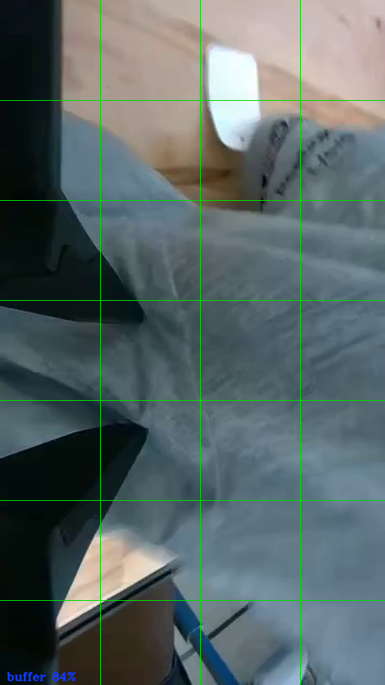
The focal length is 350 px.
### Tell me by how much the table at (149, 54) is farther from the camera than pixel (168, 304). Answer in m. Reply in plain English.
It's 0.049 meters farther away.

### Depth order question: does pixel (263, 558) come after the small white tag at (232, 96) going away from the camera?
Nope.

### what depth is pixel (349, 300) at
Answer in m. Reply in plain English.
The depth is 0.093 meters.

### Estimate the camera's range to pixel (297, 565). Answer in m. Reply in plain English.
The depth is 0.101 meters.

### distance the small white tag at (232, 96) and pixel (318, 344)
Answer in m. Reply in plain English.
Roughly 0.164 meters.

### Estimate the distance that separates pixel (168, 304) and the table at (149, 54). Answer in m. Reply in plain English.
Roughly 0.130 meters in a straight line.

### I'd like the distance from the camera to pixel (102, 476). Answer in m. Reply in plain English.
The camera is 0.074 meters from pixel (102, 476).

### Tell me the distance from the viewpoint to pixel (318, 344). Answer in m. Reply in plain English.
Somewhere near 0.095 meters.

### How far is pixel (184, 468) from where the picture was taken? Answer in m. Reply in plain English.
I'd estimate 0.108 meters.

